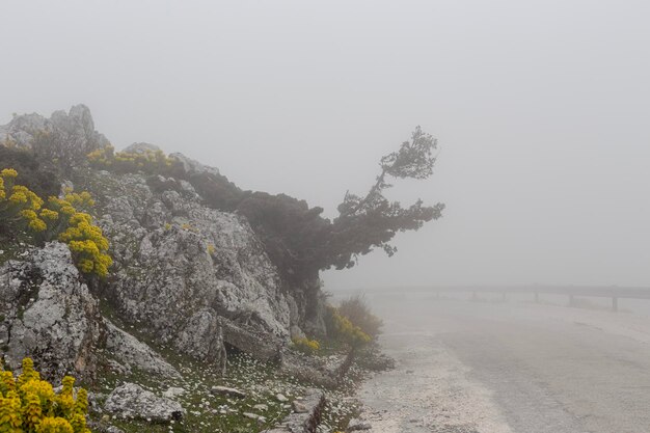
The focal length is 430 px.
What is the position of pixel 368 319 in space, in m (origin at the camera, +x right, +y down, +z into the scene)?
(3.23, 7.70, 32.53)

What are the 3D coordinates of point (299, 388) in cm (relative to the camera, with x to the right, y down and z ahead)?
(-82, 552, 1391)

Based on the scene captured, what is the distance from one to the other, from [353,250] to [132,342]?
51.7ft

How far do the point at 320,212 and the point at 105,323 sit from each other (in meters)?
17.4

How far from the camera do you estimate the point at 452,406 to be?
13312mm

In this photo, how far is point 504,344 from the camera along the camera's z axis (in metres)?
23.5

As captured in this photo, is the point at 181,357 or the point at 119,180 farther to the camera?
the point at 119,180

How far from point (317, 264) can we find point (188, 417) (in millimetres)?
16769

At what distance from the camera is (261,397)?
11891mm

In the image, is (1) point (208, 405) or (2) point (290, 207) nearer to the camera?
(1) point (208, 405)

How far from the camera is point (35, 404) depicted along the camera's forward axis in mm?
4527

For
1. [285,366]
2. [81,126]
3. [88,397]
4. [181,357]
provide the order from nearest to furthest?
[88,397] → [181,357] → [285,366] → [81,126]

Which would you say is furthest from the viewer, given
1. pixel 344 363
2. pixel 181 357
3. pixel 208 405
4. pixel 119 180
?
pixel 119 180

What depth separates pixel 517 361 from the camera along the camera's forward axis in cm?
1883

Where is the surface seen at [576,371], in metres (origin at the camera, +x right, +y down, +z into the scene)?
(9.46, 5.81, 16.31)

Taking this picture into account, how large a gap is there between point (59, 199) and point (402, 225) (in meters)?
17.6

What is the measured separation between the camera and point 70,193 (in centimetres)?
1817

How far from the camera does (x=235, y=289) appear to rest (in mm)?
18641

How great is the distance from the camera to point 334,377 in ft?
54.3

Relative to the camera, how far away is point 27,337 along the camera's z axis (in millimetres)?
8867

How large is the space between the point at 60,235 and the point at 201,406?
6686mm

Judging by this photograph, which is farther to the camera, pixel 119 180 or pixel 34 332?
pixel 119 180

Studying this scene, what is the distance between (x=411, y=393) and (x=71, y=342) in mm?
11000
